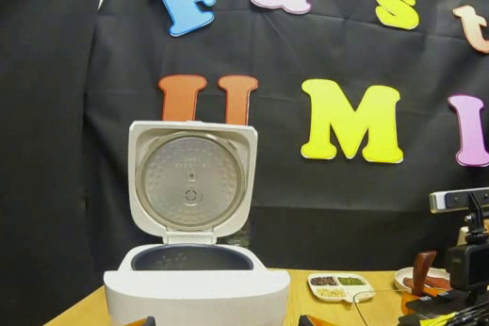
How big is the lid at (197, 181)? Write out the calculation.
Real size ≈ 22.2 cm
Edges: (129, 180), (252, 183)
Size in the image = sqrt((252 - 129)^2 + (183 - 180)^2) = 123 px
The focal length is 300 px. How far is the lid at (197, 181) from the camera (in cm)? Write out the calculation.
Depth = focal length * real size / size in the image = 300 * 22.2 / 123 = 54.1 cm
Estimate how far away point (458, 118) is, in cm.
79.5
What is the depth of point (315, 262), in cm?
90.1
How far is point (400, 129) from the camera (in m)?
0.853
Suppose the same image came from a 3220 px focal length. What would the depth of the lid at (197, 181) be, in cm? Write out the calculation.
Depth = focal length * real size / size in the image = 3220 * 22.2 / 123 = 581.2 cm
